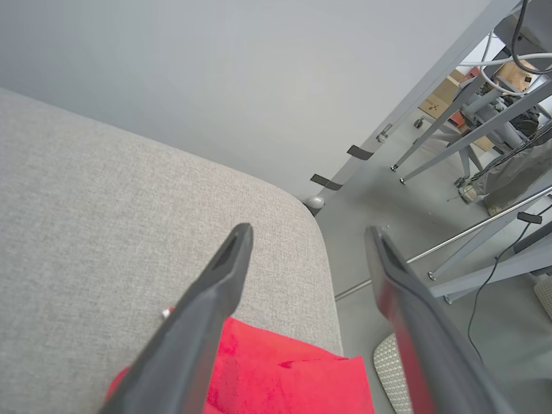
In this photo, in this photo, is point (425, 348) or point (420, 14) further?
point (420, 14)

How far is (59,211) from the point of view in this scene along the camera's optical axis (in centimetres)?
22.5

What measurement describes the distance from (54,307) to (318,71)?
1.311 ft

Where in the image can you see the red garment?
(287, 374)

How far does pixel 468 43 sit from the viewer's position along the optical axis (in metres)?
0.357

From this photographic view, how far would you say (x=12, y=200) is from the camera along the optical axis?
8.38 inches

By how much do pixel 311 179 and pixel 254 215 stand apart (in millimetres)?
266

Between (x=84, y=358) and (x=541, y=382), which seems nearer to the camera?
(x=84, y=358)

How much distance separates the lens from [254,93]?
441 mm

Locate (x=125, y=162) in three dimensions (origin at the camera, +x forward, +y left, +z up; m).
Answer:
(0.289, 0.148, 0.044)

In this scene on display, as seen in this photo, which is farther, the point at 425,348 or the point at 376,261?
the point at 376,261

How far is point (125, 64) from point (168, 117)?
0.310 ft

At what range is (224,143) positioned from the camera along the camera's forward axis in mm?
518

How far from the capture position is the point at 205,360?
0.231 ft

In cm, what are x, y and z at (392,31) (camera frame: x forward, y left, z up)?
(35.6, -15.3, 23.2)

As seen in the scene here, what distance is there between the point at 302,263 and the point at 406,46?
32.4 centimetres

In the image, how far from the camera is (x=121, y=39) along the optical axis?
1.301ft

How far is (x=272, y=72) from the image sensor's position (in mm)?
414
